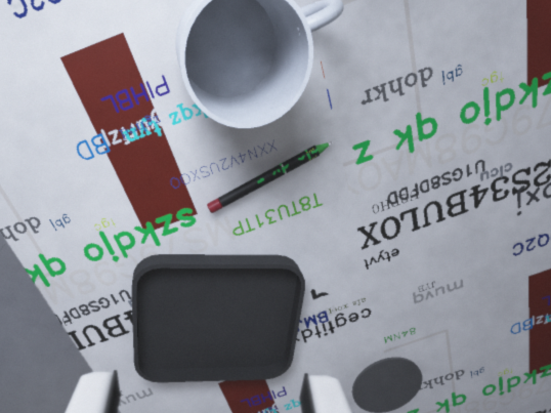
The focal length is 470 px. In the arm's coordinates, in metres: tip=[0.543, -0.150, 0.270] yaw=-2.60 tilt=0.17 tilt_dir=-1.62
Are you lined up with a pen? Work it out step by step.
Pen: pixel (266, 177)
Going straight down, the gripper lands at: (173, 98)
Error right in the picture ≈ 0.086 m
Error up in the picture ≈ -0.068 m
Picture right, in the arm's axes = (cos(yaw), sin(yaw)) = (cos(-2.60), sin(-2.60)) = (-0.857, -0.516)
Picture up, in the arm's axes = (-sin(yaw), cos(yaw)) = (0.516, -0.857)
Move = error right * picture right + error up * picture up = 0.086 * (-0.857, -0.516) + (-0.068) * (0.516, -0.857) = (-0.109, 0.014) m
Target = tip + move = (0.543, -0.150) + (-0.109, 0.014) = (0.434, -0.136) m
Distance to move = sqrt((-0.109)^2 + 0.014^2) = 0.110 m
Lined up (within 0.02 m)? 0.110 >= 0.02, so no
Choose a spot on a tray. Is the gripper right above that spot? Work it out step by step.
Tray: pixel (215, 317)
Going straight down, the gripper lands at: (173, 98)
Error right in the picture ≈ 0.044 m
Error up in the picture ≈ -0.231 m
Picture right, in the arm's axes = (cos(yaw), sin(yaw)) = (cos(-2.60), sin(-2.60)) = (-0.857, -0.516)
Picture up, in the arm's axes = (-sin(yaw), cos(yaw)) = (0.516, -0.857)
Move = error right * picture right + error up * picture up = 0.044 * (-0.857, -0.516) + (-0.231) * (0.516, -0.857) = (-0.157, 0.175) m
Target = tip + move = (0.543, -0.150) + (-0.157, 0.175) = (0.386, 0.025) m
Distance to move = sqrt((-0.157)^2 + 0.175^2) = 0.235 m
Lined up (within 0.02 m)? 0.235 >= 0.02, so no
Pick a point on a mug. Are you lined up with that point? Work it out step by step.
Mug: pixel (249, 53)
Going straight down, the gripper lands at: (173, 98)
Error right in the picture ≈ 0.063 m
Error up in the picture ≈ 0.038 m
Picture right, in the arm's axes = (cos(yaw), sin(yaw)) = (cos(-2.60), sin(-2.60)) = (-0.857, -0.516)
Picture up, in the arm's axes = (-sin(yaw), cos(yaw)) = (0.516, -0.857)
Move = error right * picture right + error up * picture up = 0.063 * (-0.857, -0.516) + 0.038 * (0.516, -0.857) = (-0.034, -0.065) m
Target = tip + move = (0.543, -0.150) + (-0.034, -0.065) = (0.509, -0.215) m
Distance to move = sqrt((-0.034)^2 + (-0.065)^2) = 0.073 m
Lined up (within 0.02 m)? 0.073 >= 0.02, so no
